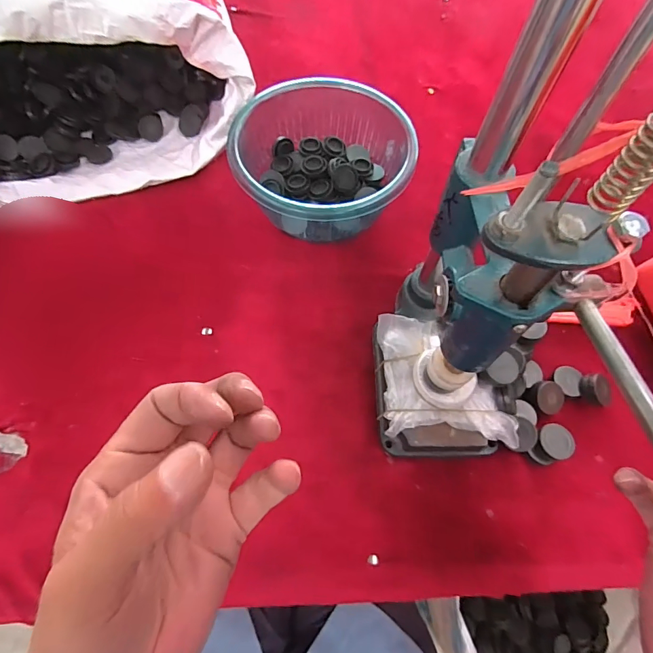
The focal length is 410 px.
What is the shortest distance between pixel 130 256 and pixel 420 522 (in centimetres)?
43.3

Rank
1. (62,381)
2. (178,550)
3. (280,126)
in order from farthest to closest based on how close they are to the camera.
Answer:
(280,126), (62,381), (178,550)

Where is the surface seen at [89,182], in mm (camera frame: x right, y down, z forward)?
(-304, -185, 528)

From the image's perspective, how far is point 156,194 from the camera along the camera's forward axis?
53.8 centimetres

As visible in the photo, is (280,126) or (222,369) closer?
(222,369)

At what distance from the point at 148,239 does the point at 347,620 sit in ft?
1.603

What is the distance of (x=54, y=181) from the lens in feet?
1.710

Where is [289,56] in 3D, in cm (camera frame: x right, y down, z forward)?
(-6.0, -43.8, 66.5)

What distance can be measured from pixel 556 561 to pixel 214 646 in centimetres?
34.2

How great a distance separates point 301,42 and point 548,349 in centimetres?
62.2

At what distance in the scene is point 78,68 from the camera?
577mm

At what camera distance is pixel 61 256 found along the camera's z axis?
487 millimetres

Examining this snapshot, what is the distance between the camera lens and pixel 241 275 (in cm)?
50.3

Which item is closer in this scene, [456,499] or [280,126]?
[456,499]

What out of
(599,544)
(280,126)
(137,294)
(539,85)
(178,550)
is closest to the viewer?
(178,550)

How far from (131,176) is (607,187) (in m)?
0.543

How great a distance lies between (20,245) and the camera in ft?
1.618

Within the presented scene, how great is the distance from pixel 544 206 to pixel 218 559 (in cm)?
23.2

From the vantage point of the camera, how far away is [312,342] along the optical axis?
462 mm

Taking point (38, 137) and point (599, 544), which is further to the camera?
point (38, 137)

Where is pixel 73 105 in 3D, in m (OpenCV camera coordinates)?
(-0.346, -0.303, 0.562)

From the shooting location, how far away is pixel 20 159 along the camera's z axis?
1.786ft

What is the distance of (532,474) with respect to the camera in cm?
40.1
